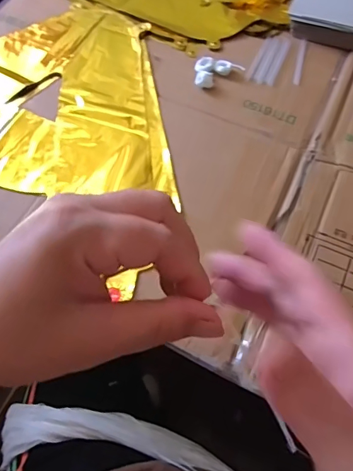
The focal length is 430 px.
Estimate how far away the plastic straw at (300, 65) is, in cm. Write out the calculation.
Edges: (303, 40), (295, 85)
Actual size ≈ 5.7 cm
Size in the image = √((303 - 295)² + (85 - 40)²) = 46 px
Distance = focal length × actual size / size in the image = 430 × 5.7 / 46 = 53.3 cm
